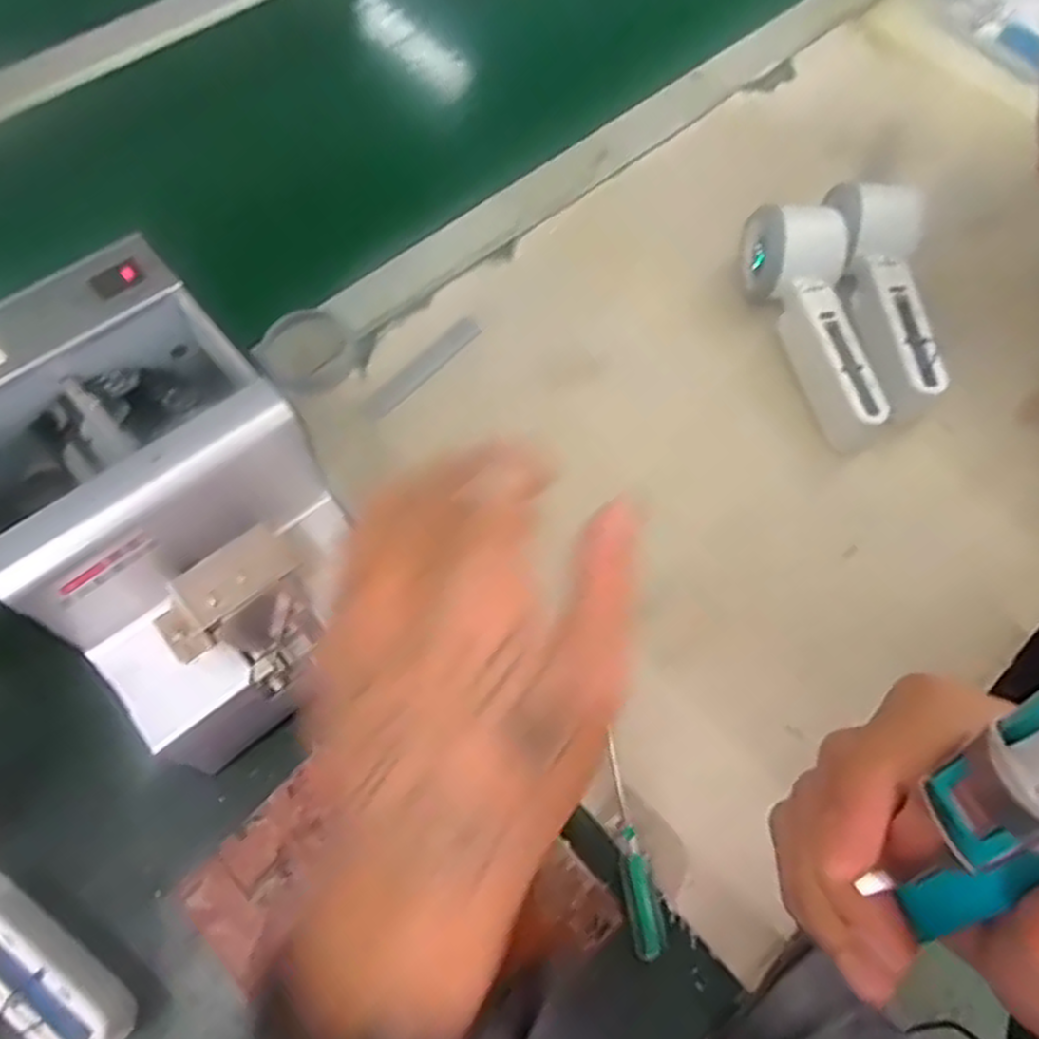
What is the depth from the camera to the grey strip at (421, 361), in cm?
48.6
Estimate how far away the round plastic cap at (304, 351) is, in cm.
47.8
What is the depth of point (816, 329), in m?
0.457
